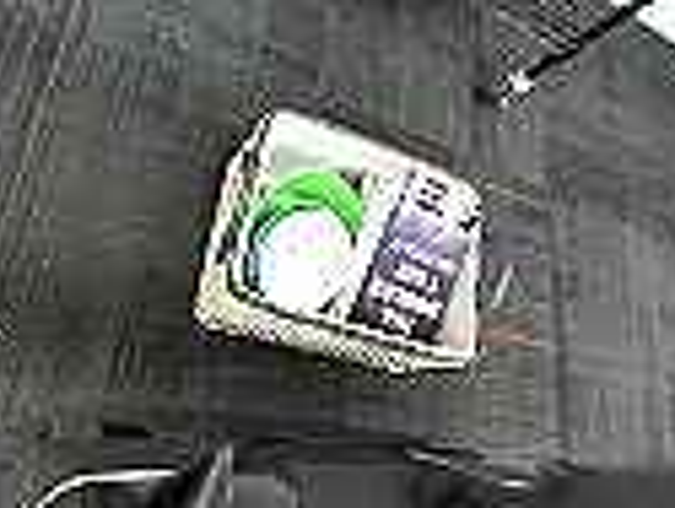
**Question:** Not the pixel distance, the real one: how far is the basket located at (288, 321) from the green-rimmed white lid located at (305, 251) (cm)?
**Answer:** Around 10.3 centimeters.

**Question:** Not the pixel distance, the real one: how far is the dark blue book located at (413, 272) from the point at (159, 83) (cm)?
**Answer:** Around 50.1 centimeters.

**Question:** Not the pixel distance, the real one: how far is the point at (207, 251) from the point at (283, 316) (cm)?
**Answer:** Around 20.1 centimeters.

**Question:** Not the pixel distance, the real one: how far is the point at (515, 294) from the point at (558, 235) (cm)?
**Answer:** Around 23.0 centimeters.

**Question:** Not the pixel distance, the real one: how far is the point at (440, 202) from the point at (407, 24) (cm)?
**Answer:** Around 58.1 centimeters.

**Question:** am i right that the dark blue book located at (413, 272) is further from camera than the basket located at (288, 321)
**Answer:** Yes.

